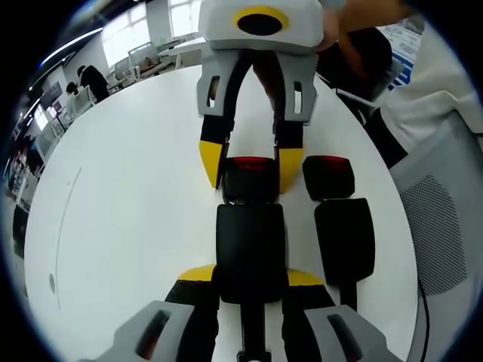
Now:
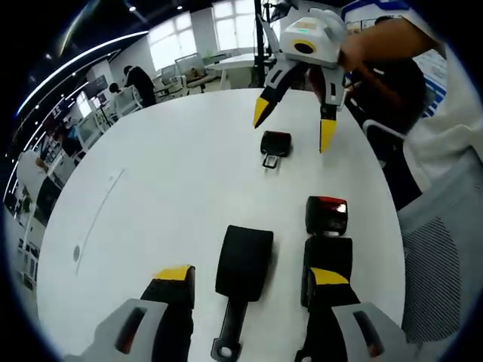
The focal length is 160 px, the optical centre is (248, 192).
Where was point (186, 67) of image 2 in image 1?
[140, 58]
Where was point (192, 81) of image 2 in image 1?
[146, 70]
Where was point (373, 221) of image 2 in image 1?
[372, 184]
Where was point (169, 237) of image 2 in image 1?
[142, 244]
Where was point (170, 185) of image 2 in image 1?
[131, 178]
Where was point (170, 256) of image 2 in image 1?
[150, 270]
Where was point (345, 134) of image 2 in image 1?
[321, 99]
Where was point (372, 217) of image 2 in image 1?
[369, 181]
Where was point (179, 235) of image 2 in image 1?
[155, 239]
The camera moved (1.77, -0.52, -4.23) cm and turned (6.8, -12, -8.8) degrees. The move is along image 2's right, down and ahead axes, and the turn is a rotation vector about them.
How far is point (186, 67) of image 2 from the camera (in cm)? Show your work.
Match in image 1: (140, 58)
Lens distortion: too large to triangulate
Depth ≈ 214.0 cm
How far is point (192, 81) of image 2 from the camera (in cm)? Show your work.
Match in image 1: (146, 70)
Lens distortion: too large to triangulate
Depth ≈ 206.2 cm
